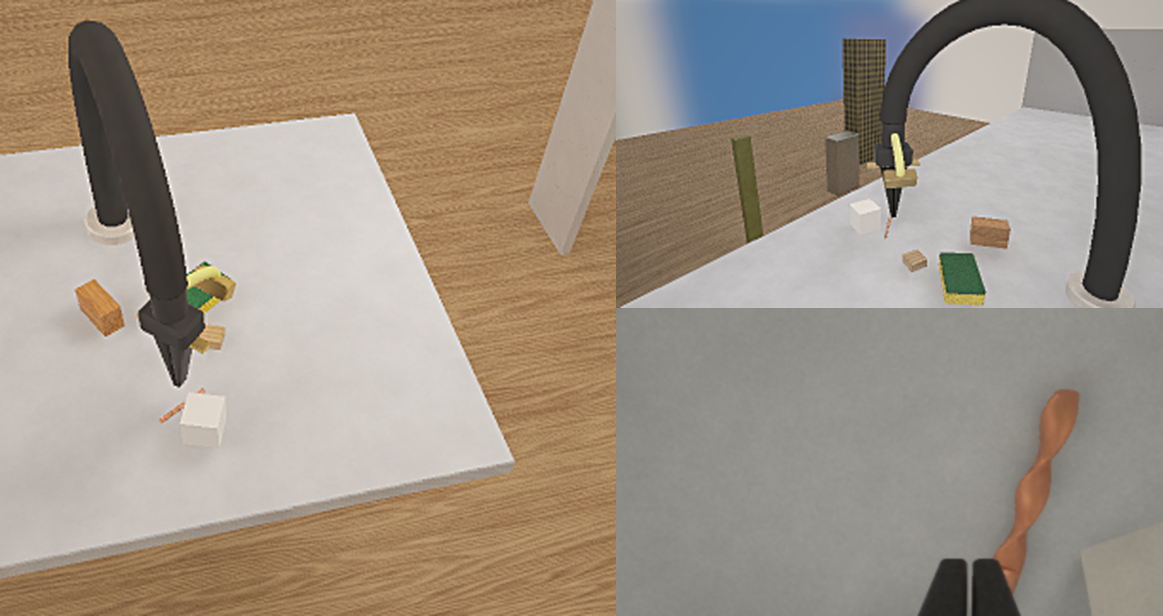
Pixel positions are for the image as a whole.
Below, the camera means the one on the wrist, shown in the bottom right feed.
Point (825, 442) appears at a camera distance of 16.2 cm.
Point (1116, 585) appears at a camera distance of 14.8 cm.
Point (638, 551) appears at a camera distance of 18.0 cm.
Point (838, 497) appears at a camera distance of 16.7 cm.
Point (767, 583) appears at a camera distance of 17.9 cm.
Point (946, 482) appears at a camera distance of 16.2 cm.
